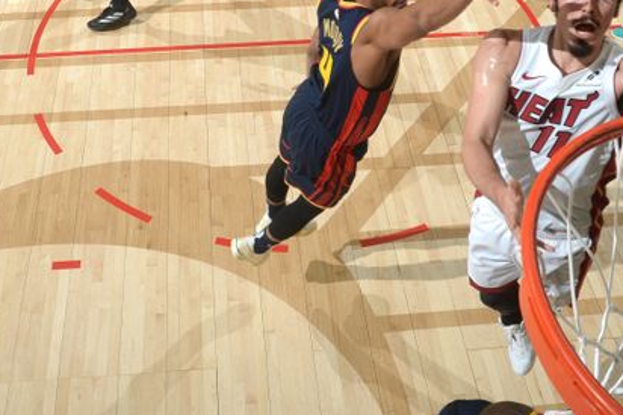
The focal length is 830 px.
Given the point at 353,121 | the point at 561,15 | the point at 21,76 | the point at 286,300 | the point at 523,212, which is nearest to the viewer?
the point at 523,212

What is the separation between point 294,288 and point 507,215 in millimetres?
1668

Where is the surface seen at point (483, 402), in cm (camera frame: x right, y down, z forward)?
(52, 58, 255)

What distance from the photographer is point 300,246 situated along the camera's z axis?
12.9ft

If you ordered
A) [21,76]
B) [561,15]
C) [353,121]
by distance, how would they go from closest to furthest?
[561,15] → [353,121] → [21,76]

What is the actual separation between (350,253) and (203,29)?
1.99m

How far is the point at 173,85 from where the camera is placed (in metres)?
4.73

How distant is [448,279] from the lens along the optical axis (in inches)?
150

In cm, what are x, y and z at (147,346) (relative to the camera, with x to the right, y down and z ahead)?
(-69, 58, 354)

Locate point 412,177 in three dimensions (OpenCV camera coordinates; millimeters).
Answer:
(516, -154, 4240)

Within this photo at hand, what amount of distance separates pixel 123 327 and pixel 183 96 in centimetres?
156

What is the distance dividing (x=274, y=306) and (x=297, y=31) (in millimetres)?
2090

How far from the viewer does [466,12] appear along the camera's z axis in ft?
17.1

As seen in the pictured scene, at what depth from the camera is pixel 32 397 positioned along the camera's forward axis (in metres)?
3.37

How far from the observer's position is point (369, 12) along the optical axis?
285cm

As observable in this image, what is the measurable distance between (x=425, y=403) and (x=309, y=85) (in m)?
1.35

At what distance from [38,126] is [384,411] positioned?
7.95ft

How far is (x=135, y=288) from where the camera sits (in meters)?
3.74

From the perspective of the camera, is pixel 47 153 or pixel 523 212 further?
pixel 47 153

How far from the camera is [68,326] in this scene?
3597mm

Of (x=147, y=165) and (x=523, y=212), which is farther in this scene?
(x=147, y=165)

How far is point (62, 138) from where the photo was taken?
439 centimetres
